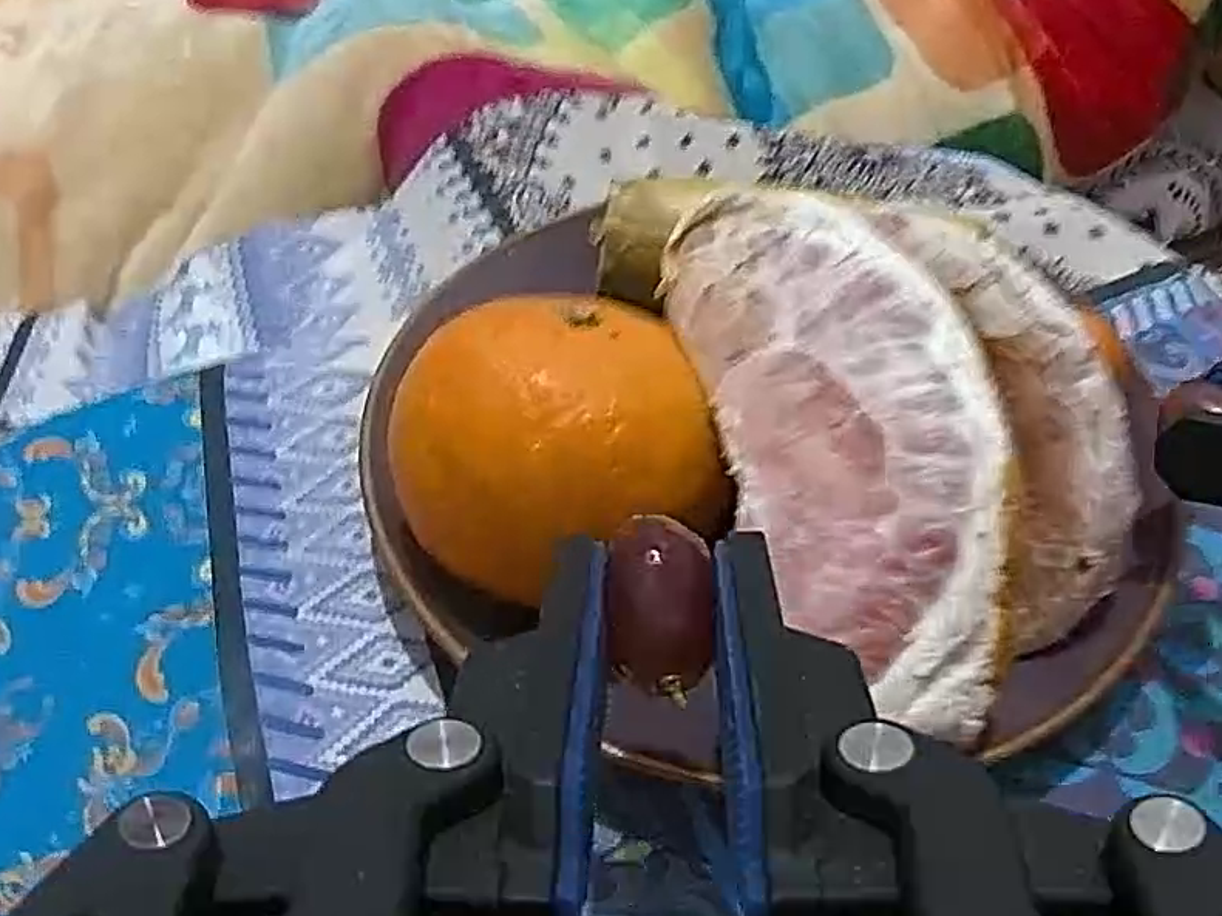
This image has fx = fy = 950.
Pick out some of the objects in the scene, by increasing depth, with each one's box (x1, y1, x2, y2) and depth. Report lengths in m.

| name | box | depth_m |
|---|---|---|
| peeled pomelo piece | [661, 193, 1017, 743] | 0.156 |
| orange fruit | [388, 295, 731, 606] | 0.159 |
| brown plate | [358, 210, 1180, 782] | 0.160 |
| peeled pomelo piece | [862, 205, 1140, 656] | 0.171 |

